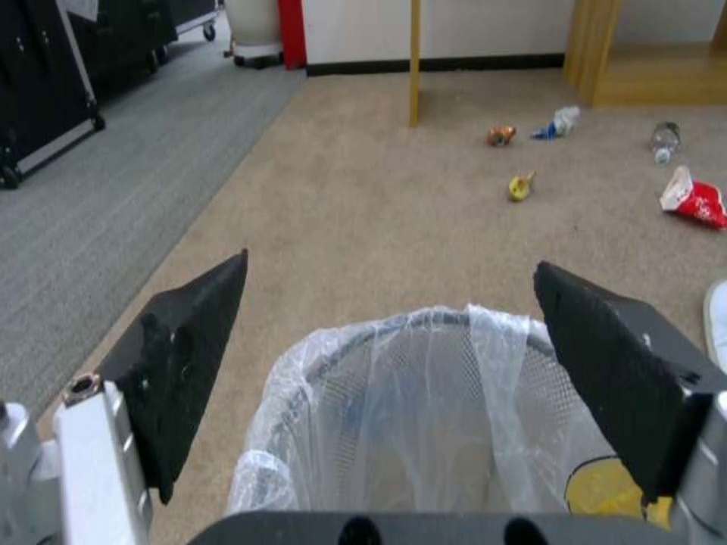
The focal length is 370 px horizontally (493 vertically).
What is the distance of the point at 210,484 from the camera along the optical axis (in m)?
0.483

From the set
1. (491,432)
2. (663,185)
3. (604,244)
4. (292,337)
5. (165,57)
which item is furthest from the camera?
(165,57)

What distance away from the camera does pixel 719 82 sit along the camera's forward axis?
124.5 centimetres

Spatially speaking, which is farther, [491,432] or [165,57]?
[165,57]

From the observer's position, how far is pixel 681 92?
1274mm

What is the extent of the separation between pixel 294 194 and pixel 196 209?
10.89 inches

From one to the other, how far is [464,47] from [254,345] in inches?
62.25

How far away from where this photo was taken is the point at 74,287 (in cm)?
81.1

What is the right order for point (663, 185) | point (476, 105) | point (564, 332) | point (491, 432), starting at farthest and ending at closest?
point (476, 105), point (663, 185), point (491, 432), point (564, 332)

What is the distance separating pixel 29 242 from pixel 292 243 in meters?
0.728

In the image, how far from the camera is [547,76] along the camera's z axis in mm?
1633

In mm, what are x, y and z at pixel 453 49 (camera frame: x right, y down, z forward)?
(433, -811, 1758)

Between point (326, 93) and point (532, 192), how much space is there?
104.8 centimetres

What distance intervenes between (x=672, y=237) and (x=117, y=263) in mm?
1265

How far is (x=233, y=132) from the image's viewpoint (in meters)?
1.421

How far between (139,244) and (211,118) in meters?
0.783

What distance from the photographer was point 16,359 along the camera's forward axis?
66.9 cm

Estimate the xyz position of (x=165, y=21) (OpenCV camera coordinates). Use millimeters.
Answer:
(-1188, -1126, 2151)

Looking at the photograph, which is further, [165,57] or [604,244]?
[165,57]

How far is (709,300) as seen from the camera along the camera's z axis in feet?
2.050

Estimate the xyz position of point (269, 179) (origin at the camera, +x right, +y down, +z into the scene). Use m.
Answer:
(-0.288, -0.216, 1.115)

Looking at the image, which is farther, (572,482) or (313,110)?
(313,110)

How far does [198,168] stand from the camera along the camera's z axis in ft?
3.964
